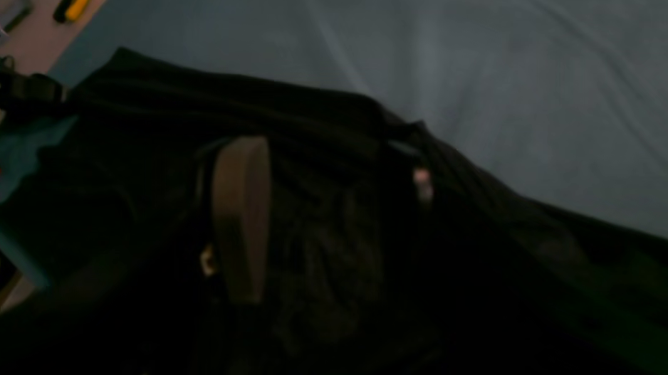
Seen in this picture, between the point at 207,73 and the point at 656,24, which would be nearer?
the point at 656,24

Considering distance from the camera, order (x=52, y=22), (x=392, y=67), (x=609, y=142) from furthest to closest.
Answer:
(x=52, y=22), (x=392, y=67), (x=609, y=142)

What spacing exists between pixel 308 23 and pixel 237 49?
0.078m

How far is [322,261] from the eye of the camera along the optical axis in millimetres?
264

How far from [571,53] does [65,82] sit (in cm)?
53.4

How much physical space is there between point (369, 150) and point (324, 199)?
0.049m

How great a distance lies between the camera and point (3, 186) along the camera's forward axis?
0.422 m

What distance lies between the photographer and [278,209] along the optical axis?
0.956ft

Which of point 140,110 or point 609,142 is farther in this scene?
point 140,110

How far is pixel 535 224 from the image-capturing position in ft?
0.755

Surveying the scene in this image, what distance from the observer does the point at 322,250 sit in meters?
0.267

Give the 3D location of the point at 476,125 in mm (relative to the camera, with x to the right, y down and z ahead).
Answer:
(99, -43, 275)

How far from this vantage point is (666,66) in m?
0.250

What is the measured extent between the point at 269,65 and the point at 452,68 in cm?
16.8

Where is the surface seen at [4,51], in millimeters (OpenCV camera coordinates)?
(-510, -211, 578)

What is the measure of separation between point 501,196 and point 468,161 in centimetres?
3.2

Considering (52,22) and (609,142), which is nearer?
(609,142)

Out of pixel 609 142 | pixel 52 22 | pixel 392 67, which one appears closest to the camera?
pixel 609 142

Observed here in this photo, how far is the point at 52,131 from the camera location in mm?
431

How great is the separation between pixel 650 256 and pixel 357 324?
162mm

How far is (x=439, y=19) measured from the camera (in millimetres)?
322

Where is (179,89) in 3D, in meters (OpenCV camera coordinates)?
(-0.156, -0.099, 0.386)

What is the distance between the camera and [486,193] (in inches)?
9.81
